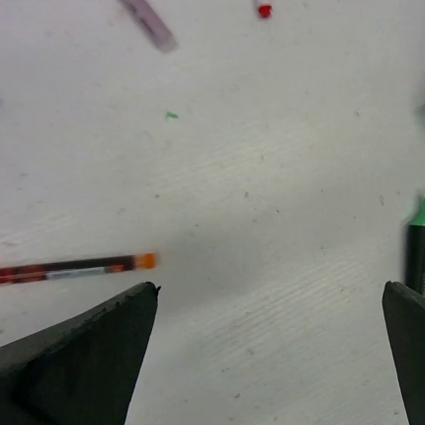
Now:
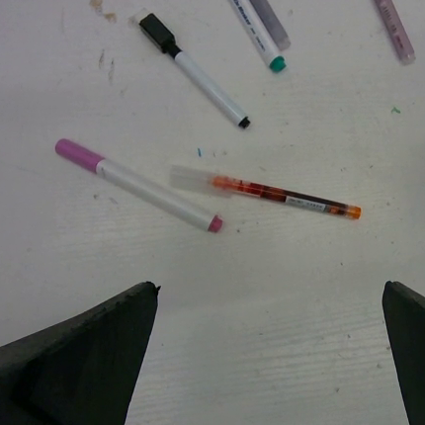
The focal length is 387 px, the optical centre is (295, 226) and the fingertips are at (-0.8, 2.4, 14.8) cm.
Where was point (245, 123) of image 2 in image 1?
out of view
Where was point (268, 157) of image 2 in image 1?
[12, 226]
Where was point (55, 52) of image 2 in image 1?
out of view
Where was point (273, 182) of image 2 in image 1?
[27, 257]
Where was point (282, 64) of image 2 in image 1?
out of view
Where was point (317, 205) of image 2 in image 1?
[93, 270]
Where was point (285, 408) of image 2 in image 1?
out of view
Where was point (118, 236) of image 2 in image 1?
out of view
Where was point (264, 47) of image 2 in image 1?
out of view
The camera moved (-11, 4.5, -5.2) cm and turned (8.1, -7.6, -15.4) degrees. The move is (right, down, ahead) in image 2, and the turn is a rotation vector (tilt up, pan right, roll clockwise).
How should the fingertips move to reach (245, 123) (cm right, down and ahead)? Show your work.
Match in image 1: out of view, so can't triangulate
Depth by eye ≈ 28.1 cm
Right of the camera = (x − centre x) × depth ÷ focal length = (245 − 295) × 28.1 ÷ 387 = -3.6 cm
Down from the camera = (y − centre y) × depth ÷ focal length = (123 − 226) × 28.1 ÷ 387 = -7.5 cm
Offset = (right, down, depth) − fingertips = (-3.6, -7.5, 28.1) − (-0.8, 2.4, 14.8) = (-2.8, -9.9, 13.3) cm
Is that point where the fingertips would close? no
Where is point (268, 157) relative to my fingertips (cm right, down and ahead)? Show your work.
Match in image 1: (12, 226)
Lens distortion: small
With the camera's turn undone = (12, 226) rotated by (-8.1, 7.6, 15.4) degrees = (87, 215)
Shift in x = 87 − 268 = -181 px
Pixels from centre = 87 − 295 = -208 px
Depth = (focal length × move right − pixels from centre × move ahead) ÷ shift = (387 × (-11) − (-208) × (-5.2)) ÷ (-181) = (-4257 − 1081.6) ÷ (-181) = -5338.6 ÷ (-181) = 29.5 cm
Right of the camera = (x − centre x) × depth ÷ focal length = (268 − 295) × 29.5 ÷ 387 = -2.1 cm
Down from the camera = (y − centre y) × depth ÷ focal length = (157 − 226) × 29.5 ÷ 387 = -5.3 cm
Offset = (right, down, depth) − fingertips = (-2.1, -5.3, 29.5) − (-0.8, 2.4, 14.8) = (-1.3, -7.7, 14.7) cm
Is that point where the fingertips would close? no
